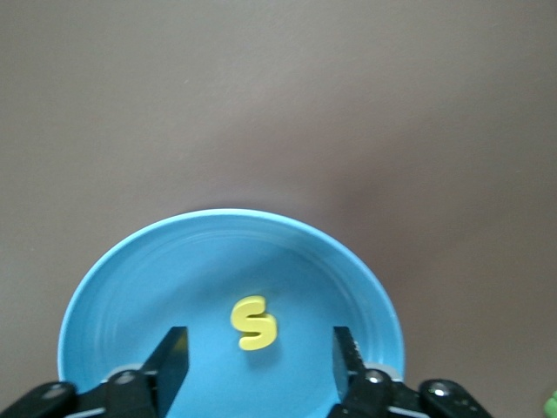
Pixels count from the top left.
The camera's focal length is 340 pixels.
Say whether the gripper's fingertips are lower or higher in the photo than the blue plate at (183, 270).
lower
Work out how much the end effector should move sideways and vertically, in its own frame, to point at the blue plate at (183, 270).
0.046 meters left, 0.026 meters up
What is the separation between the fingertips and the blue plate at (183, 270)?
0.063 meters
